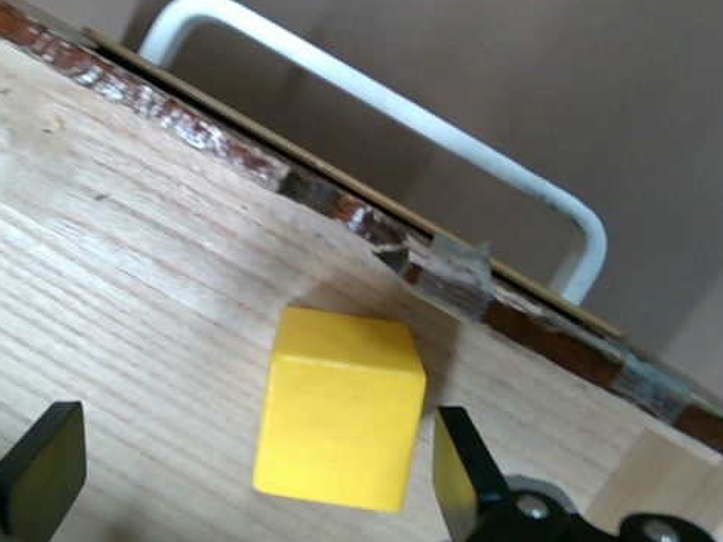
The real width of the yellow block is roughly 0.05m.
By my estimate, the yellow block is 0.19m from the camera.
